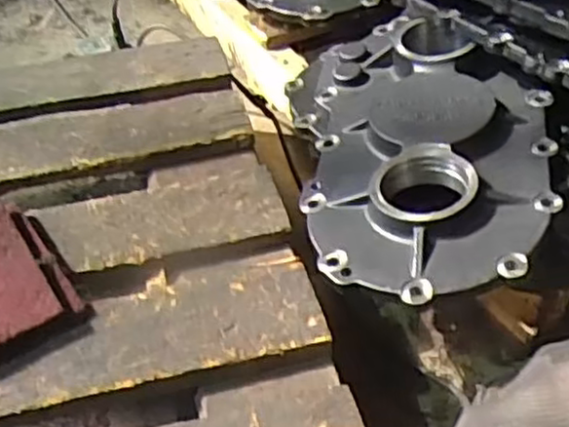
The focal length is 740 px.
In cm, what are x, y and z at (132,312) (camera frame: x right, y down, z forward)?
(-11.7, 7.7, 56.7)

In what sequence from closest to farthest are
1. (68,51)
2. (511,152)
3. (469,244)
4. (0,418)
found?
(0,418)
(469,244)
(511,152)
(68,51)

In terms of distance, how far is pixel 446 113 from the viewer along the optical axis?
666 millimetres

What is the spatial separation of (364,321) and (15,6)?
0.853m

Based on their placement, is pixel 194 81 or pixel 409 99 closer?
pixel 409 99

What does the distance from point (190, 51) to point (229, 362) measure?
431 mm

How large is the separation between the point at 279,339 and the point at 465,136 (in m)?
0.249

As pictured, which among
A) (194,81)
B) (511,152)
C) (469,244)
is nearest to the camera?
(469,244)

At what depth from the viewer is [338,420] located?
49.5cm

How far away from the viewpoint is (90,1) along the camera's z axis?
4.077 ft

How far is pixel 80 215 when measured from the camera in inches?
25.63

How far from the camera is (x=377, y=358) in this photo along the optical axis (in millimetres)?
701

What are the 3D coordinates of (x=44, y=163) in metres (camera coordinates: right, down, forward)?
(-0.231, -0.048, 0.702)

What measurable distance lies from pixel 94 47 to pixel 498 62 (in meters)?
0.607

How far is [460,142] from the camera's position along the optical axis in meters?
0.641

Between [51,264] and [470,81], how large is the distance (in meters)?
0.417

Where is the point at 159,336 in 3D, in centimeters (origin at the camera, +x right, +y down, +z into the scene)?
(-9.3, 9.2, 54.7)

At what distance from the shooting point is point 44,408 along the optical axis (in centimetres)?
51.6

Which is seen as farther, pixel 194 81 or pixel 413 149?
pixel 194 81

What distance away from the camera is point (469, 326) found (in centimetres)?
72.4

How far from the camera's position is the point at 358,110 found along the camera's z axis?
76.4 cm

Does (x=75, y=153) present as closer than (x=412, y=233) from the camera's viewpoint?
No

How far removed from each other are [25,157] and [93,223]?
0.404ft
